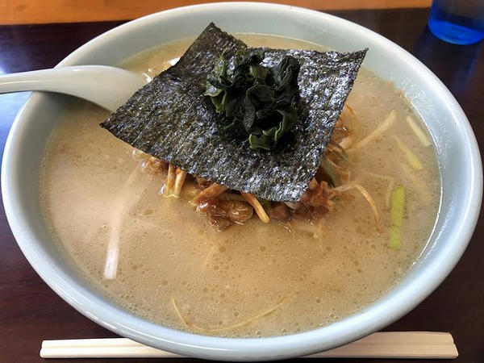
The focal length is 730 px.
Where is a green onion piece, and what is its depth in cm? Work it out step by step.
Location: (397, 217)
Edge pixels: (394, 248), (398, 186)
Size in pixels = √((398 − 394)² + (248 − 186)²) = 62 px
True size ≈ 3.0 cm
Distance = focal length × true size ÷ size in pixels = 730 × 3.0 ÷ 62 = 35.3 cm
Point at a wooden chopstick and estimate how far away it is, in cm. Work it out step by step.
Location: (350, 351)
Edge pixels: (40, 351), (453, 344)
Size in pixels = √((453 − 40)² + (351 − 344)²) = 413 px
True size ≈ 18.0 cm
Distance = focal length × true size ÷ size in pixels = 730 × 18.0 ÷ 413 = 31.8 cm
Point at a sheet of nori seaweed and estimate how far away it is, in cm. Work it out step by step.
Location: (212, 144)
Edge pixels: (101, 125), (338, 115)
Size in pixels = √((338 − 101)² + (125 − 115)²) = 237 px
True size ≈ 11.5 cm
Distance = focal length × true size ÷ size in pixels = 730 × 11.5 ÷ 237 = 35.4 cm
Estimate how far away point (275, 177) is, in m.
0.329
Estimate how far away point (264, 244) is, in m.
0.341
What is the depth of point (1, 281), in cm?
34.2
